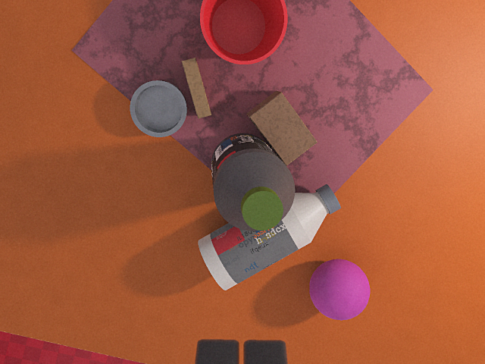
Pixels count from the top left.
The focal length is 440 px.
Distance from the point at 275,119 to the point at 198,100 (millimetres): 79 millimetres
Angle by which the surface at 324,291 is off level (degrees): 49°
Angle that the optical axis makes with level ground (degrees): 75°
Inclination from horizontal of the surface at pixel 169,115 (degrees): 0°
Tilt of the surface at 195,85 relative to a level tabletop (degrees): 0°
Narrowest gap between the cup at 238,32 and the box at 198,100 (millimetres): 18 millimetres
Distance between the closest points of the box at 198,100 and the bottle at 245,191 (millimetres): 32 millimetres
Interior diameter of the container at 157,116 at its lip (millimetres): 47 millimetres
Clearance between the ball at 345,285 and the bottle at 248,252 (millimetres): 36 millimetres
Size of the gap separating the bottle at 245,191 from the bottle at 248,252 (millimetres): 8 millimetres
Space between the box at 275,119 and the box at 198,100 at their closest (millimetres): 37 millimetres
